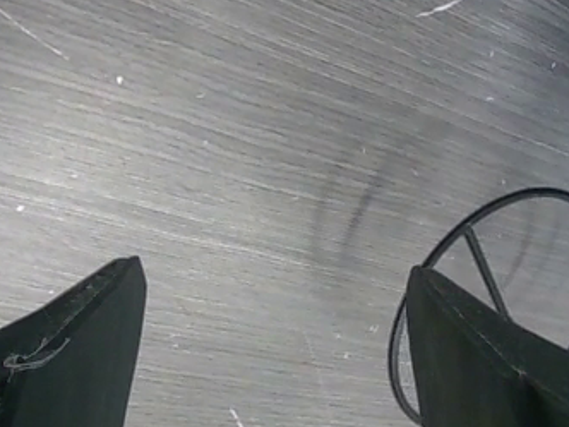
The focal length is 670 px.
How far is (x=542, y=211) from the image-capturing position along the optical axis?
1.339ft

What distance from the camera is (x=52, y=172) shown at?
0.977 ft

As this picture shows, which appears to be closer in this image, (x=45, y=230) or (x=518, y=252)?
(x=45, y=230)

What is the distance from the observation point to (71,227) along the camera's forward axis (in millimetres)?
311

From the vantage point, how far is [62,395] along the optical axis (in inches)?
3.83

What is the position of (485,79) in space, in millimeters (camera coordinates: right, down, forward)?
(107, -71, 356)

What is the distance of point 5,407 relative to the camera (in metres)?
0.08

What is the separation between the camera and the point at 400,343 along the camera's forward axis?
1.341 feet

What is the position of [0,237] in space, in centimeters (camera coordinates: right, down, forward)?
(-12.8, 1.1, 30.1)

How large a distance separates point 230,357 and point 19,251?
0.422ft

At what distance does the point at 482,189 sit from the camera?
1.263 feet

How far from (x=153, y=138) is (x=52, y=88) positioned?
49mm

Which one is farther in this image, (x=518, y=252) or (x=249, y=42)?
(x=518, y=252)

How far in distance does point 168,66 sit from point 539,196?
236 millimetres

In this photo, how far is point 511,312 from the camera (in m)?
0.43

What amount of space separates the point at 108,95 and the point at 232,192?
7.7cm

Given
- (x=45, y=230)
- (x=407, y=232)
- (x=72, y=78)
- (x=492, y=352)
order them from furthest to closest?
(x=407, y=232) > (x=45, y=230) > (x=72, y=78) > (x=492, y=352)

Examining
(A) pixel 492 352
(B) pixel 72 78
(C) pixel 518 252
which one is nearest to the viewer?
(A) pixel 492 352

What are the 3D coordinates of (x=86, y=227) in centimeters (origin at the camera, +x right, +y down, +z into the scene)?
(-9.3, 0.6, 31.4)

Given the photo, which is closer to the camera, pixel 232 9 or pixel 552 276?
pixel 232 9

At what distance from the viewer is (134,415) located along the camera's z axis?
366 mm

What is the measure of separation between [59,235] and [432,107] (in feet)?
0.65

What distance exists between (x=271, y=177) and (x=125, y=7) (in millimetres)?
107
